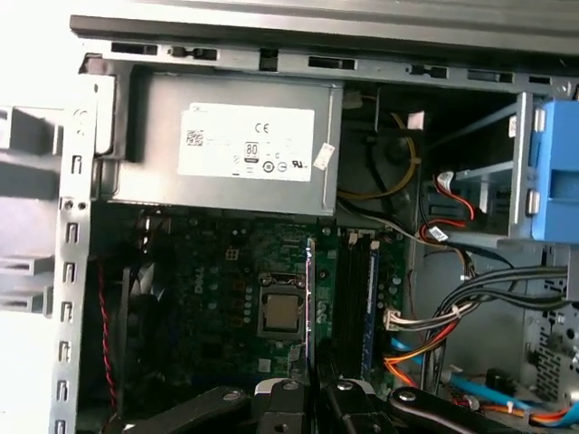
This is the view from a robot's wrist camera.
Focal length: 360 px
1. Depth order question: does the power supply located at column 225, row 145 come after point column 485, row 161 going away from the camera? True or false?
false
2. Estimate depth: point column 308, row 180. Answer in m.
It's roughly 0.21 meters from the lens.
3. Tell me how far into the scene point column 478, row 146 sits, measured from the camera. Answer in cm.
About 26 centimeters from the camera.
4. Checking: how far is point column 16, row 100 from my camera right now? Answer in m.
I'd say 0.37 meters.
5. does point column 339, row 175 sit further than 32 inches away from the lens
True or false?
false
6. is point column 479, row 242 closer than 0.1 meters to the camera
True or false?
false
